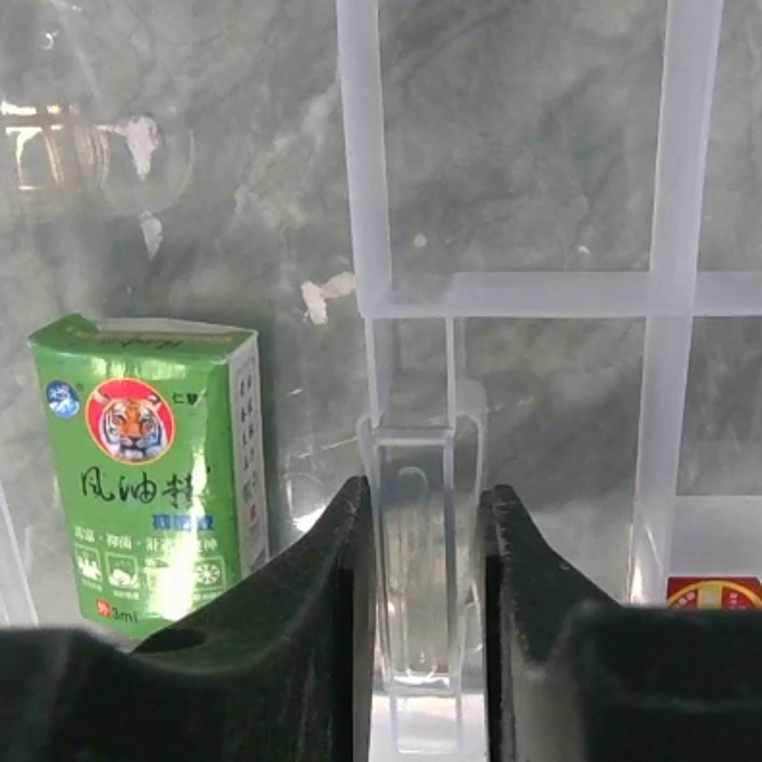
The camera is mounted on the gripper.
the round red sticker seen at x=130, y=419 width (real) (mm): 15
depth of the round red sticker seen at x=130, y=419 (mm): 126
